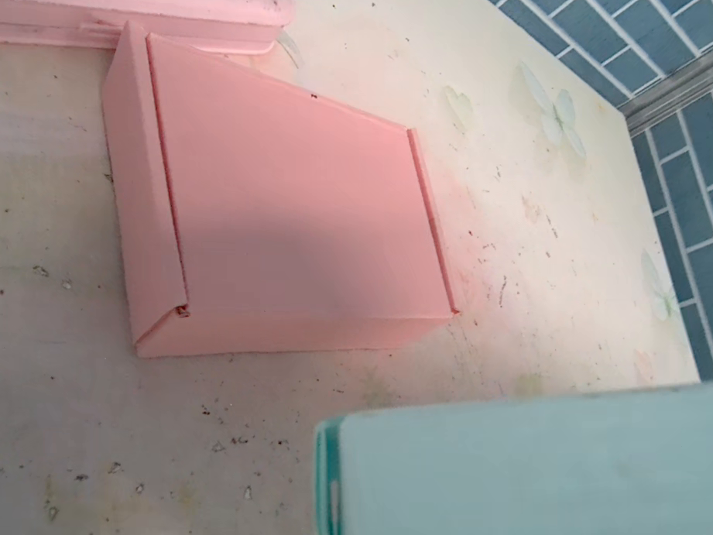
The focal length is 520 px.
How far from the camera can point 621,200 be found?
0.63 meters

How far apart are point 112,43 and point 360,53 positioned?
0.591ft

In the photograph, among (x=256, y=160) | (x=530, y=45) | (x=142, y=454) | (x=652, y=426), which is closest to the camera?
(x=652, y=426)

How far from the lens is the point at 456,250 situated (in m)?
0.36

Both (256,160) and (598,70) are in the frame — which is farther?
(598,70)

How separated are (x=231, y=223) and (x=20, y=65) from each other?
104 mm

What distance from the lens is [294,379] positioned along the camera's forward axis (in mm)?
237

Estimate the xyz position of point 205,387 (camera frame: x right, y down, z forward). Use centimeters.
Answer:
(-6.2, 4.7, 20.7)

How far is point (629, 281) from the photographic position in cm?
56.0

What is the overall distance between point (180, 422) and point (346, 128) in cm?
14.7

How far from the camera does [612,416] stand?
2.84 inches

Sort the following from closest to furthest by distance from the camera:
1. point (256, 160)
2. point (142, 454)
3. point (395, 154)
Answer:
1. point (142, 454)
2. point (256, 160)
3. point (395, 154)

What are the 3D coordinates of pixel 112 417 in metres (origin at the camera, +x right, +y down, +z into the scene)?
(-0.088, 0.051, 0.180)

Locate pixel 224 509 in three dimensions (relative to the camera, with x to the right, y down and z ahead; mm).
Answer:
(-52, 89, 193)

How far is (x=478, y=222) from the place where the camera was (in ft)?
1.30

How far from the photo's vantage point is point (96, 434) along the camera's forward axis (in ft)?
0.57

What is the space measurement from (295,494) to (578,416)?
6.70 inches

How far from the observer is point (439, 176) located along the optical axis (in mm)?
384

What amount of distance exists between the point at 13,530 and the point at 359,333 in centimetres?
15.1

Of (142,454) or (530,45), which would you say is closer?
(142,454)

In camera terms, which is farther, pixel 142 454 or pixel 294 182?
pixel 294 182

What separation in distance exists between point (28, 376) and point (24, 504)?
0.127 feet

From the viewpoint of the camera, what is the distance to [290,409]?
0.756ft
